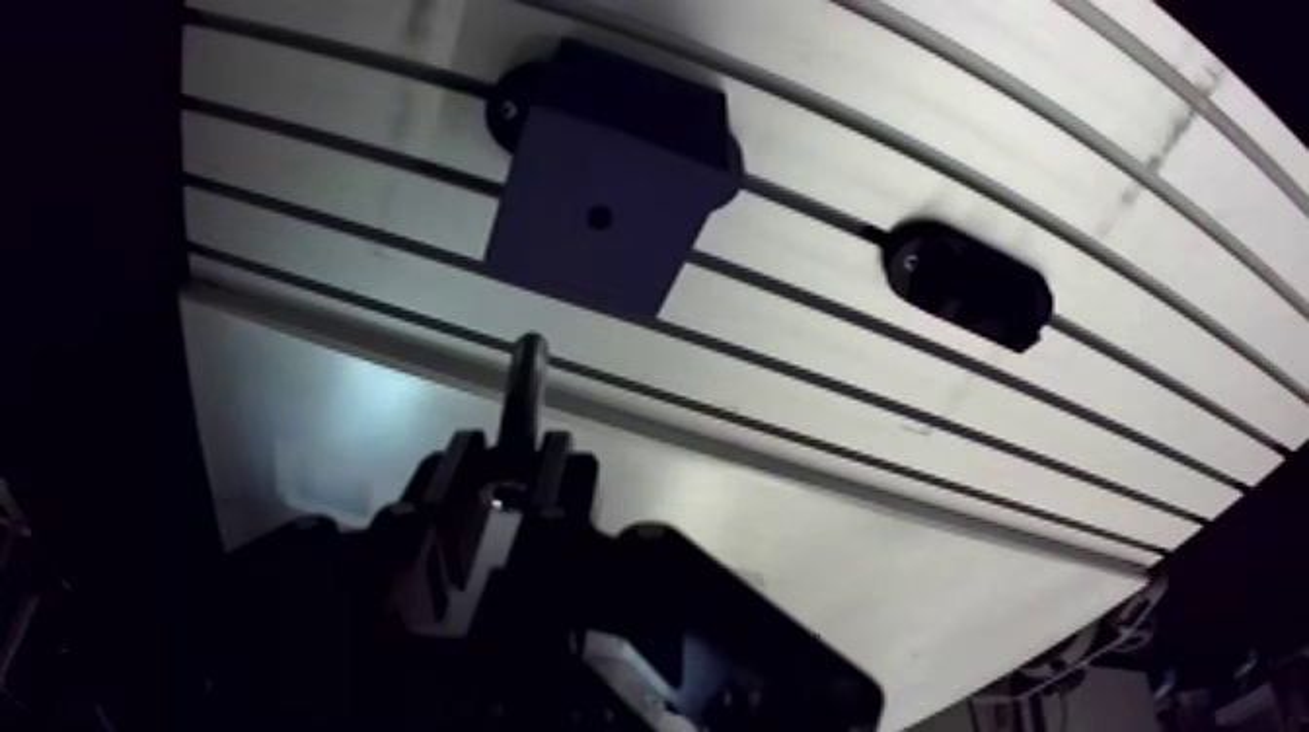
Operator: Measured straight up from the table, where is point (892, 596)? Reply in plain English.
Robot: Its height is 0.000 metres.
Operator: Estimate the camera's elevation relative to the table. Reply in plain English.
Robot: It's 0.308 metres up.
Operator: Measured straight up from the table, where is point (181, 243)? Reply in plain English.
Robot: Its height is 0.000 metres.
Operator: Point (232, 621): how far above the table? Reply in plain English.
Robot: It's 0.265 metres up.
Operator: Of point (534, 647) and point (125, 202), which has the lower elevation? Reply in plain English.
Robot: It's point (125, 202).
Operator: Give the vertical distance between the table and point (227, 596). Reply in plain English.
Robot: Its height is 0.260 metres.
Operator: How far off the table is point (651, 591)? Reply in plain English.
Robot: Its height is 0.244 metres.
